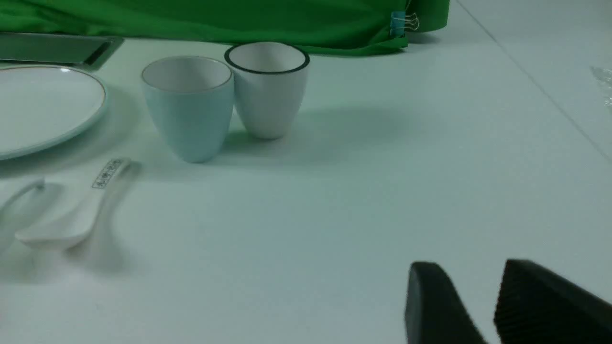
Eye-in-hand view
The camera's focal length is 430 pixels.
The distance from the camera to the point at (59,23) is 59.9 cm.
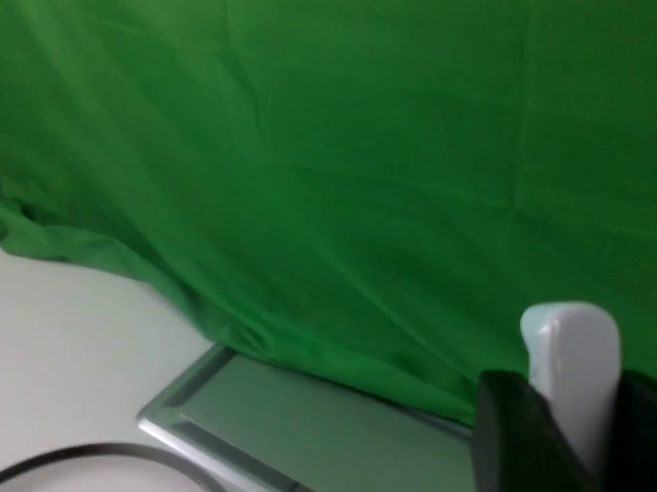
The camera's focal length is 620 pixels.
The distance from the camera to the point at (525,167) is 31.5 cm.
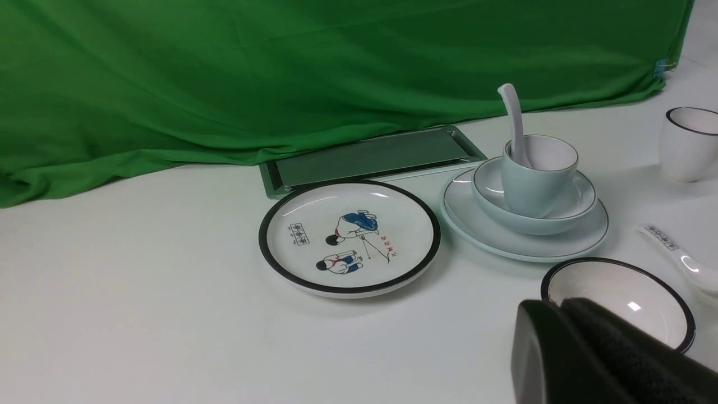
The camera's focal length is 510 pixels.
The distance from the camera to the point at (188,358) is 43.1 cm.
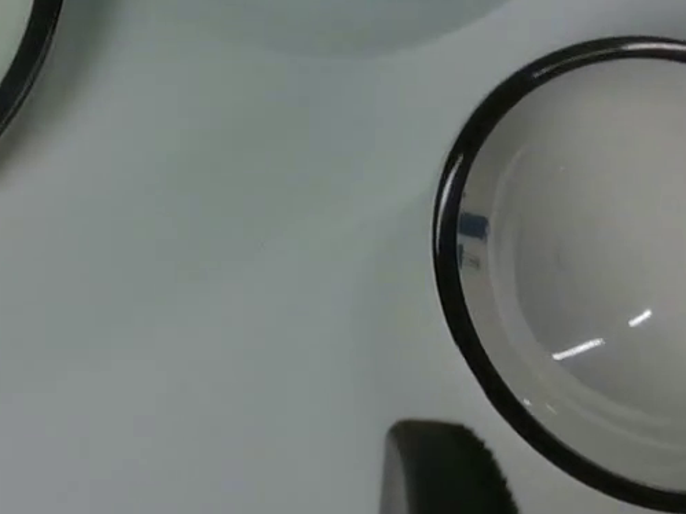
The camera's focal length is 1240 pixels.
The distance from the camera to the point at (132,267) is 33.3 cm.
